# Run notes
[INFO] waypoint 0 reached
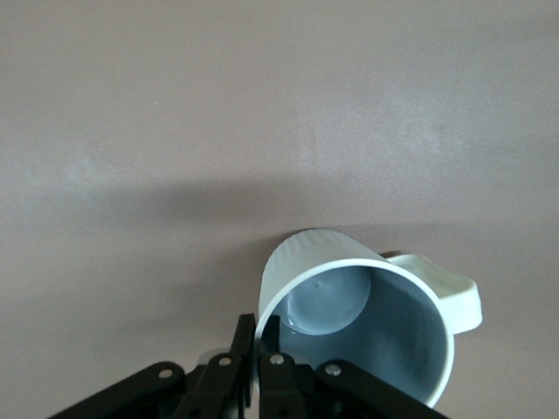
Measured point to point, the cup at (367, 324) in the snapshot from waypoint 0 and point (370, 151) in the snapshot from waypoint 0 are 11.3 centimeters apart.
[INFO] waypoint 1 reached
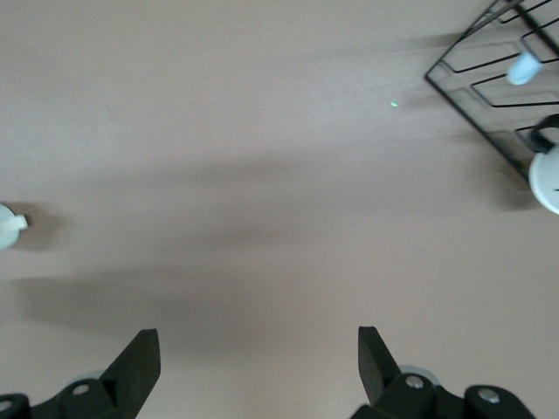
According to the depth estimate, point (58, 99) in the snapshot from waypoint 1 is 48.5 centimeters from the camera.
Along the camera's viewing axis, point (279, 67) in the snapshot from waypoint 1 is 45.4 centimeters out.
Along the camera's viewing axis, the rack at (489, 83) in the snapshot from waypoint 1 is 43.9 centimeters out.
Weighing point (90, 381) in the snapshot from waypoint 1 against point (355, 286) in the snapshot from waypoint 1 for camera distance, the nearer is point (90, 381) in the snapshot from waypoint 1.
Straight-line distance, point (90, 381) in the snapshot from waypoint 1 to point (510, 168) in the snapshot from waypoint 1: 52.9 centimeters.
